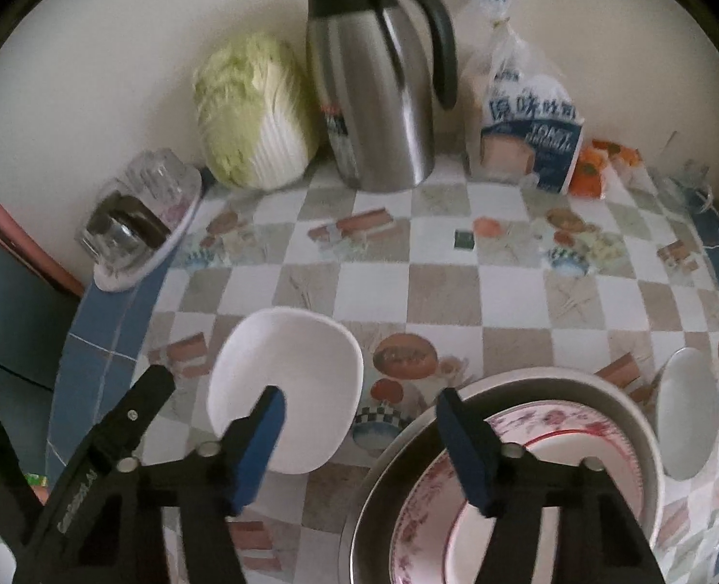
Measure the straight-line distance from the surface at x=287, y=153 to the surface at x=180, y=395.
Answer: about 29.6 centimeters
Work out how far the surface at x=416, y=519 is from the camera's viewpoint.
Answer: about 13.6 centimeters
How much distance separates the camera from the surface at x=287, y=153?
Answer: about 31.5 centimeters
Quick one: depth of the surface at x=153, y=243?
Answer: about 35.9 centimeters
what's the real distance the surface at x=153, y=243 to the surface at x=416, y=519
Answer: about 45.6 centimeters
Quick one: the surface at x=180, y=395 nearer the lens than the surface at x=231, y=72? (Y/N)
Answer: N
